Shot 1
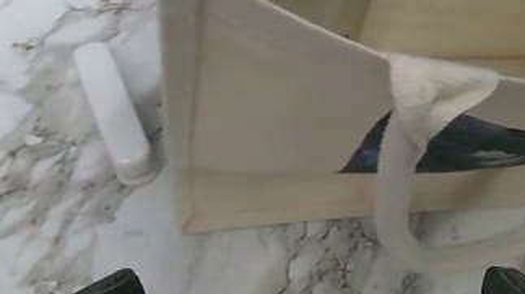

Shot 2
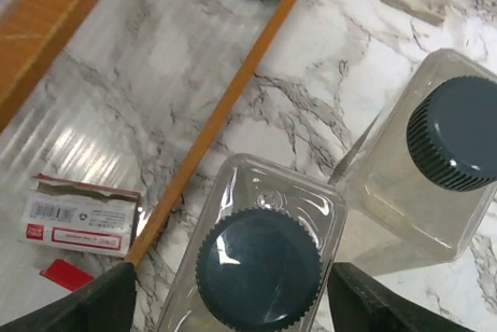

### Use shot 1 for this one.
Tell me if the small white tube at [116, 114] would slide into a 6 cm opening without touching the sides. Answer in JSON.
{"value": true}

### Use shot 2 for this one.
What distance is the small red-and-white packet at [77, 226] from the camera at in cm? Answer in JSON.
{"value_cm": 27.0}

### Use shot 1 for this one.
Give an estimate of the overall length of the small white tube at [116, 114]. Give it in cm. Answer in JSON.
{"value_cm": 11.0}

